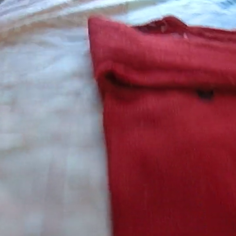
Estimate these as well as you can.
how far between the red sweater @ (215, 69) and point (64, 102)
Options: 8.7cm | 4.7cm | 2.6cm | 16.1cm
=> 16.1cm
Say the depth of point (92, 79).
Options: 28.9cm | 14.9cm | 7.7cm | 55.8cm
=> 28.9cm
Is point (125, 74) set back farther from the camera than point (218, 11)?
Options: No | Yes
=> No
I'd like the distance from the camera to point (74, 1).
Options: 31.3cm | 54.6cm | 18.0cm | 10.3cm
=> 54.6cm
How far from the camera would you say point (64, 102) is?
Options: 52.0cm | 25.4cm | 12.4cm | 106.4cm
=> 25.4cm
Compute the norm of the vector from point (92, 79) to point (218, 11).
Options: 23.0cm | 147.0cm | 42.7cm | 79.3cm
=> 42.7cm
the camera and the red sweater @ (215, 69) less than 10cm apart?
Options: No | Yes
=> No
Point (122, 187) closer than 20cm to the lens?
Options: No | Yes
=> Yes
